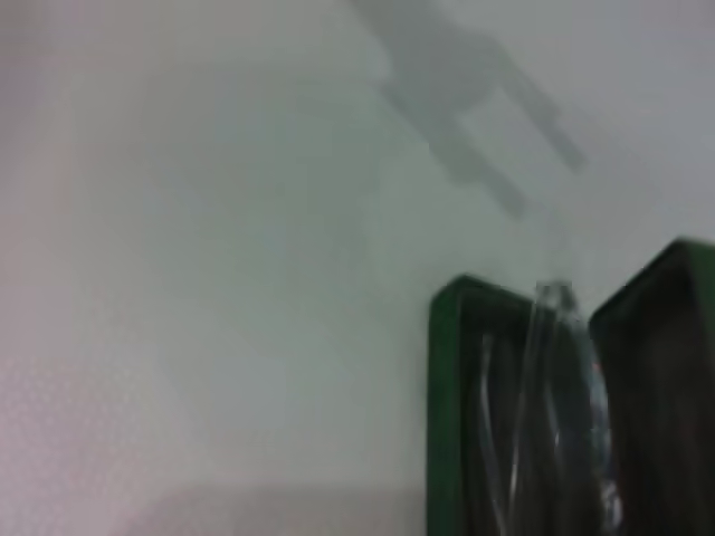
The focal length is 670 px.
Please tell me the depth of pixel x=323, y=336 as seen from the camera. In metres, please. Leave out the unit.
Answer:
0.231
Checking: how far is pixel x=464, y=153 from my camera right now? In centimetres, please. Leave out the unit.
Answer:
30.4
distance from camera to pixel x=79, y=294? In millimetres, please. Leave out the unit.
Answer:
199
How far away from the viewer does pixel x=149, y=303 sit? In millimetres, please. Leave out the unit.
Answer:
207
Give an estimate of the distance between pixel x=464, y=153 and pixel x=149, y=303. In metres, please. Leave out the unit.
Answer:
0.159
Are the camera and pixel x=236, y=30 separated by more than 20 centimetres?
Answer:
yes
